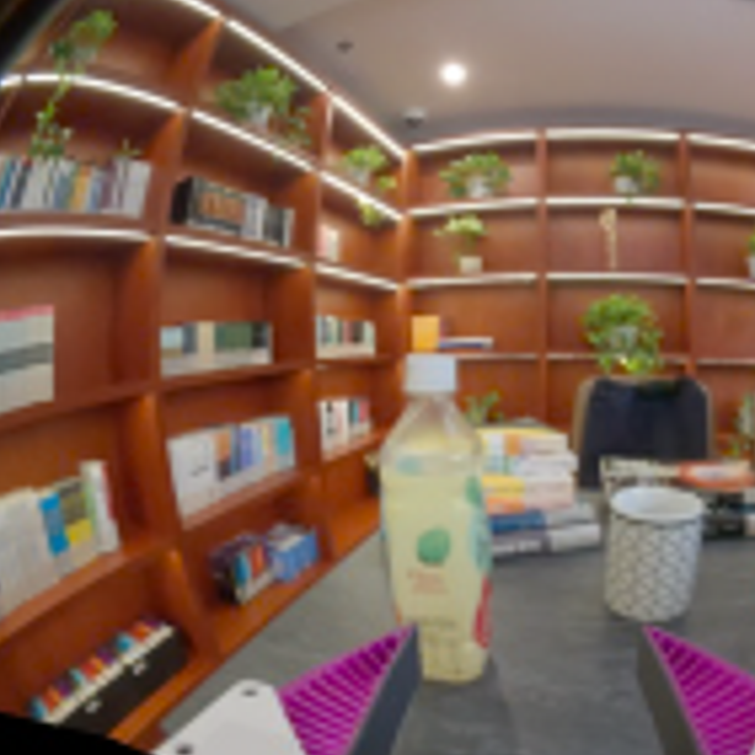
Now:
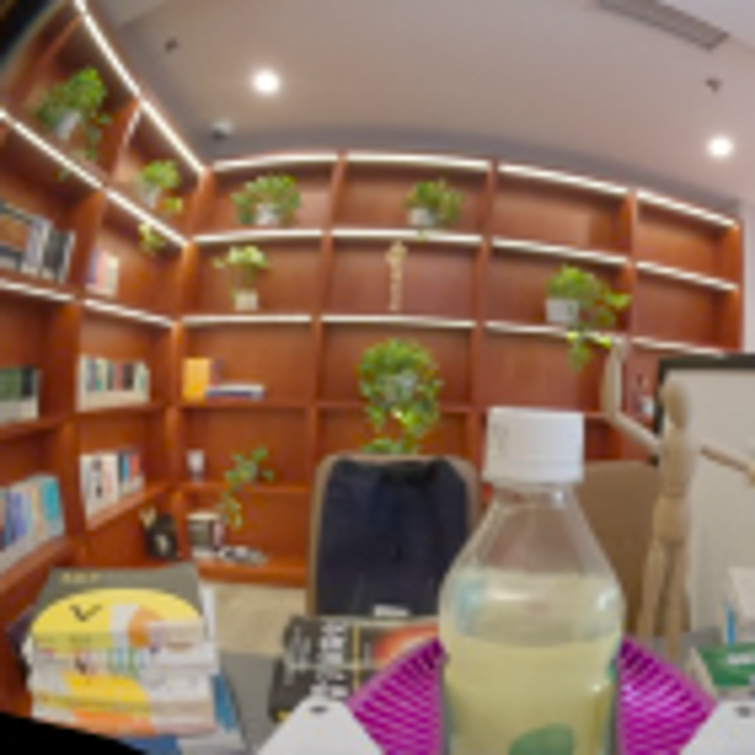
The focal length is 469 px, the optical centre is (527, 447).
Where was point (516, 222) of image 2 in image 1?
[712, 186]
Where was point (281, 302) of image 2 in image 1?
[504, 264]
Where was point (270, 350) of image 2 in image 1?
[497, 308]
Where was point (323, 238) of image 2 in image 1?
[539, 206]
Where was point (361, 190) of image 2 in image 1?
[565, 163]
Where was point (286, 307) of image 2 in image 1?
[511, 268]
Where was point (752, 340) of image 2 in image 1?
out of view
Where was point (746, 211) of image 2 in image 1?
out of view
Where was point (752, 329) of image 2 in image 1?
out of view
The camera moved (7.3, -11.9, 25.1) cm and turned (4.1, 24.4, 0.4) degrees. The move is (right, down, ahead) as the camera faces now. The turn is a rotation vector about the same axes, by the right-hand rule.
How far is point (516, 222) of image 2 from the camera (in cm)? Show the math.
In image 1: (712, 186)
Lens distortion: too large to triangulate
Estimated depth ~ 239.3 cm
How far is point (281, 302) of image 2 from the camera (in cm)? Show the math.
In image 1: (504, 264)
Lens distortion: too large to triangulate
Estimated depth ~ 210.7 cm
